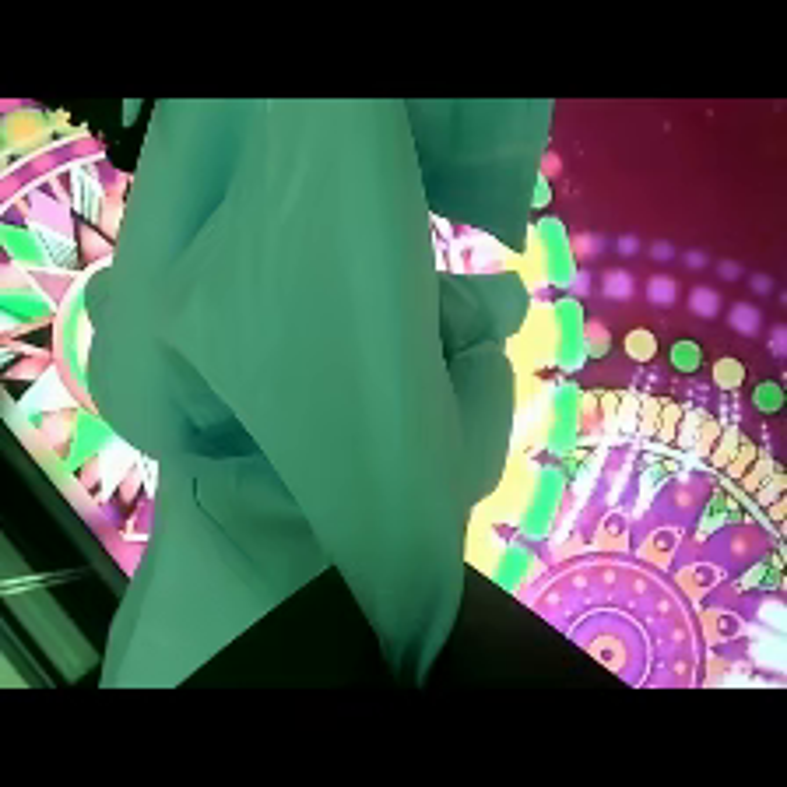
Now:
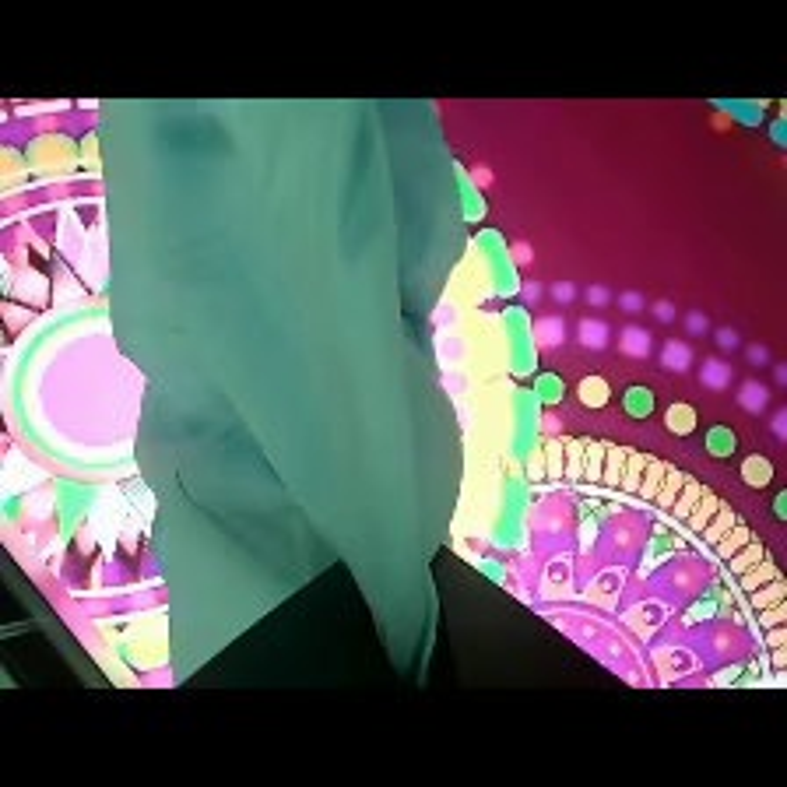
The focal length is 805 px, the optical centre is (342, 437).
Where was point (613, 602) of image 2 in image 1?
[666, 561]
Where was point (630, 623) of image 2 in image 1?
[682, 583]
